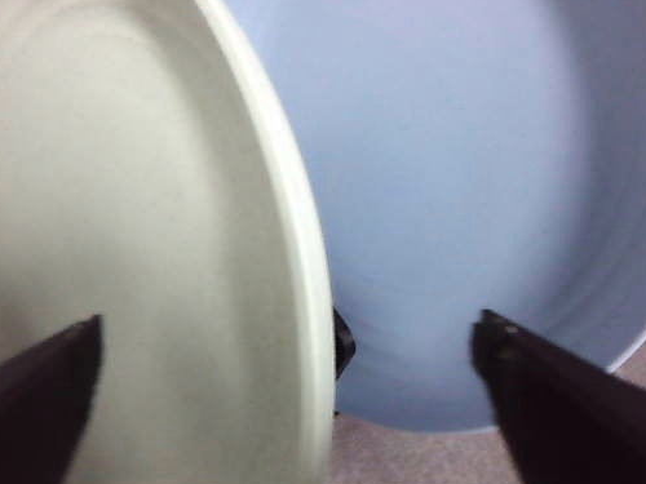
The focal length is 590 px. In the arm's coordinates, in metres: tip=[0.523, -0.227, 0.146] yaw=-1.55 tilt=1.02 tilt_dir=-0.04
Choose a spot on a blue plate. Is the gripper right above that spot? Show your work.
Blue plate: pixel (474, 136)
Going straight down, the gripper lands at: (289, 332)
Error right in the picture ≈ 0.061 m
Error up in the picture ≈ 0.075 m
Picture right, in the arm's axes = (cos(yaw), sin(yaw)) = (cos(-1.55), sin(-1.55)) = (0.021, -1.000)
Picture up, in the arm's axes = (-sin(yaw), cos(yaw)) = (1.000, 0.021)
Move = error right · picture right + error up · picture up = 0.061 · (0.021, -1.000) + 0.075 · (1.000, 0.021) = (0.076, -0.059) m
Target = tip + move = (0.523, -0.227) + (0.076, -0.059) = (0.599, -0.286) m
Length of the move = √(0.076² + (-0.059)²) = 0.096 m
Lined up (within 0.02 m)? 0.096 ≥ 0.02, so no
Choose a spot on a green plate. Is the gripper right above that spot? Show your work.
Green plate: pixel (85, 227)
Going straight down, the gripper lands at: (289, 332)
Error right in the picture ≈ -0.057 m
Error up in the picture ≈ 0.041 m
Picture right, in the arm's axes = (cos(yaw), sin(yaw)) = (cos(-1.55), sin(-1.55)) = (0.021, -1.000)
Picture up, in the arm's axes = (-sin(yaw), cos(yaw)) = (1.000, 0.021)
Move = error right · picture right + error up · picture up = -0.057 · (0.021, -1.000) + 0.041 · (1.000, 0.021) = (0.040, 0.058) m
Target = tip + move = (0.523, -0.227) + (0.040, 0.058) = (0.563, -0.169) m
Length of the move = √(0.040² + 0.058²) = 0.070 m
Lined up (within 0.02 m)? 0.070 ≥ 0.02, so no
